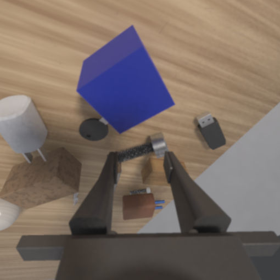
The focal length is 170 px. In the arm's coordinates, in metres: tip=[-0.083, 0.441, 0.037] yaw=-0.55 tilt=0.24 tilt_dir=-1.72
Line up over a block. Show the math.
Block: at (155, 172)
Going straight down, the gripper lands at: (135, 129)
Offset right in the image ≈ 0.021 m
Offset up in the image ≈ -0.049 m
Image right, in the arm's axes = (cos(yaw), sin(yaw)) = (cos(-0.55), sin(-0.55)) = (0.853, -0.523)
Image up, in the arm's axes = (-sin(yaw), cos(yaw)) = (0.523, 0.853)
Move = offset right × image right + offset up × image up = 0.021 × (0.853, -0.523) + (-0.049) × (0.523, 0.853) = (-0.008, -0.053) m
Goal = tip + move = (-0.083, 0.441) + (-0.008, -0.053) = (-0.091, 0.388) m
Length of the move = √((-0.008)² + (-0.053)²) = 0.054 m
Lined up before the move (within 0.02 m)? 0.054 ≥ 0.02, so no
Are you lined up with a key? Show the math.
Key: at (94, 129)
Going straight down, the gripper lands at: (135, 129)
Offset right in the image ≈ -0.037 m
Offset up in the image ≈ 0.005 m
Image right, in the arm's axes = (cos(yaw), sin(yaw)) = (cos(-0.55), sin(-0.55)) = (0.853, -0.523)
Image up, in the arm's axes = (-sin(yaw), cos(yaw)) = (0.523, 0.853)
Move = offset right × image right + offset up × image up = -0.037 × (0.853, -0.523) + 0.005 × (0.523, 0.853) = (-0.029, 0.024) m
Goal = tip + move = (-0.083, 0.441) + (-0.029, 0.024) = (-0.112, 0.465) m
Length of the move = √((-0.029)² + 0.024²) = 0.038 m
Lined up (within 0.02 m)? 0.038 ≥ 0.02, so no
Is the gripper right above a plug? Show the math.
Plug: at (211, 131)
Going straight down, the gripper lands at: (135, 129)
Offset right in the image ≈ 0.070 m
Offset up in the image ≈ -0.002 m
Image right, in the arm's axes = (cos(yaw), sin(yaw)) = (cos(-0.55), sin(-0.55)) = (0.853, -0.523)
Image up, in the arm's axes = (-sin(yaw), cos(yaw)) = (0.523, 0.853)
Move = offset right × image right + offset up × image up = 0.070 × (0.853, -0.523) + (-0.002) × (0.523, 0.853) = (0.059, -0.038) m
Goal = tip + move = (-0.083, 0.441) + (0.059, -0.038) = (-0.024, 0.403) m
Length of the move = √(0.059² + (-0.038)²) = 0.070 m
Lined up (within 0.02 m)? 0.070 ≥ 0.02, so no
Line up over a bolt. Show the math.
Bolt: at (145, 148)
Going straight down, the gripper lands at: (135, 129)
Offset right in the image ≈ 0.008 m
Offset up in the image ≈ -0.014 m
Image right, in the arm's axes = (cos(yaw), sin(yaw)) = (cos(-0.55), sin(-0.55)) = (0.853, -0.523)
Image up, in the arm's axes = (-sin(yaw), cos(yaw)) = (0.523, 0.853)
Move = offset right × image right + offset up × image up = 0.008 × (0.853, -0.523) + (-0.014) × (0.523, 0.853) = (0.000, -0.016) m
Goal = tip + move = (-0.083, 0.441) + (0.000, -0.016) = (-0.083, 0.425) m
Length of the move = √(0.000² + (-0.016)²) = 0.016 m
Lined up before the move (within 0.02 m)? 0.016 < 0.02, so yes
